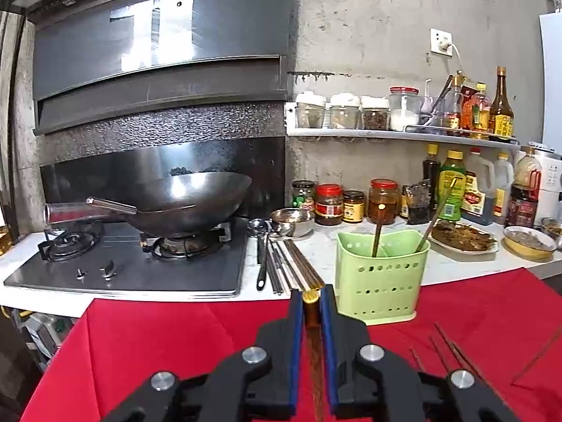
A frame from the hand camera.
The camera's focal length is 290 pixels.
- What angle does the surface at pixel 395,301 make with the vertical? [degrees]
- 2 degrees.
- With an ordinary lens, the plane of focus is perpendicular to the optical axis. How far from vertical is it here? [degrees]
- 18 degrees.
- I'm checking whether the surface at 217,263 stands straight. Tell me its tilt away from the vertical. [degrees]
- 88 degrees.
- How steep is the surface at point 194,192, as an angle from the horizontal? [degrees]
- 57 degrees.
